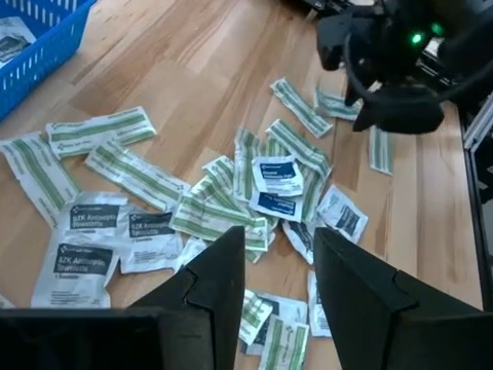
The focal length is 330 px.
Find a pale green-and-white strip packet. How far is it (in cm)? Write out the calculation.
Position in the image: (47, 184)
Endpoints: (14, 137), (62, 205)
Span in the image = sqrt((62 - 14)^2 + (205 - 137)^2) = 83 px
True span: about 6.7 cm
Distance from the camera = focal length * true span / span in the image = 330 * 6.7 / 83 = 26.6 cm
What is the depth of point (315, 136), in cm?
40.1
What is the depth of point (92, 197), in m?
0.26
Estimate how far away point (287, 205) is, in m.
0.33
